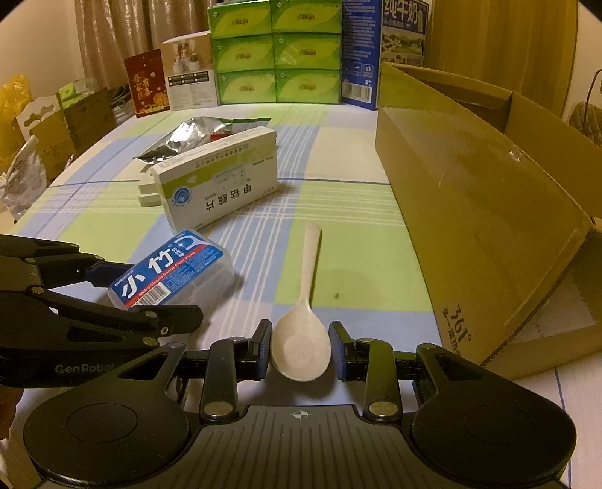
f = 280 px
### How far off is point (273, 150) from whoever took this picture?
about 26.6 cm

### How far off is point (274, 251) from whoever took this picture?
about 23.6 cm

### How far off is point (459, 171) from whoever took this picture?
about 13.8 cm

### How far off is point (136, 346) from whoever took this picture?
about 10.0 cm

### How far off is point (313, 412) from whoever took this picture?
about 5.7 cm

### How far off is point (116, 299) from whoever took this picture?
about 16.3 cm

